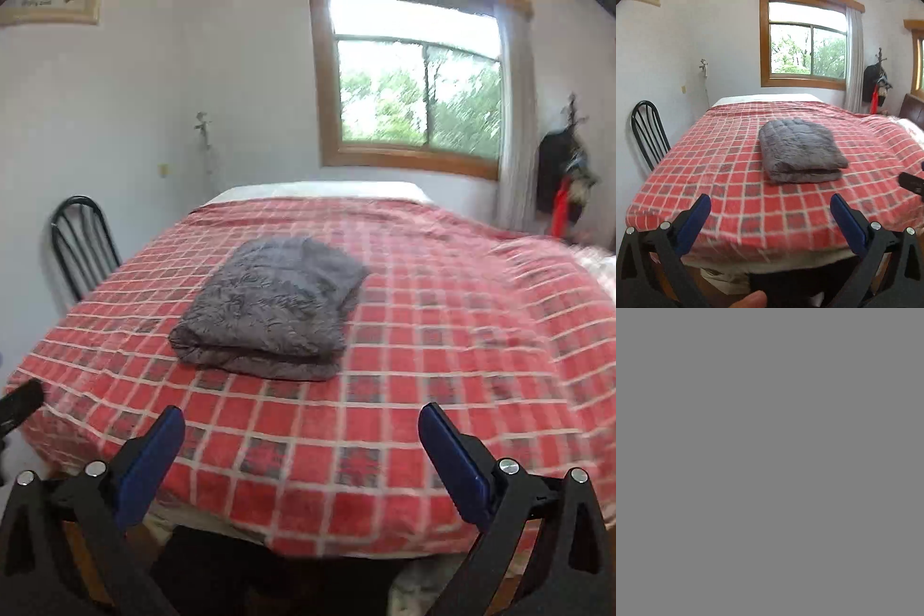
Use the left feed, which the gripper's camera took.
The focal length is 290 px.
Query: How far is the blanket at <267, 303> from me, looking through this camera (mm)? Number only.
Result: 316
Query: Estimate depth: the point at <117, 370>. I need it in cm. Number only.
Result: 36.3
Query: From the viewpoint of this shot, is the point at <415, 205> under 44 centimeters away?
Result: no
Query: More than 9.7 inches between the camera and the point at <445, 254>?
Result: yes
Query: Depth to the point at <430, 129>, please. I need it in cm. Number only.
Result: 182.1
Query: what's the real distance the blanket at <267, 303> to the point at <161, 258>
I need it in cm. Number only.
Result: 55.1
